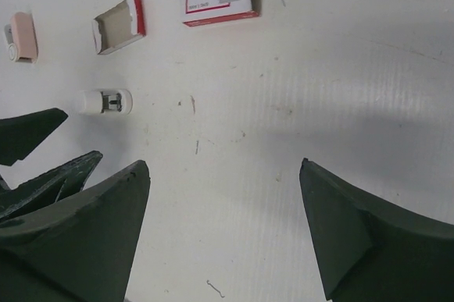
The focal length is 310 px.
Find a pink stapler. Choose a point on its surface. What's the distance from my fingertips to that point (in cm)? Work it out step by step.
Where the fingertips would meet: pixel (224, 166), depth ≈ 14.9 cm
Pink stapler: pixel (19, 32), depth ≈ 41.0 cm
Forward = object depth − fingertip depth = 41.0 − 14.9 = 26.1 cm
Right of the fingertips ≈ -28.3 cm
Down from the fingertips ≈ -15.1 cm
Total distance = √(forward² + right² + down²) = √(26.1² + (-28.3)² + (-15.1)²) = 41.4 cm
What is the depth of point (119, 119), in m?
0.33
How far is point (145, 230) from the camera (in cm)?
31.8
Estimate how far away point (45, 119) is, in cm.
29.4
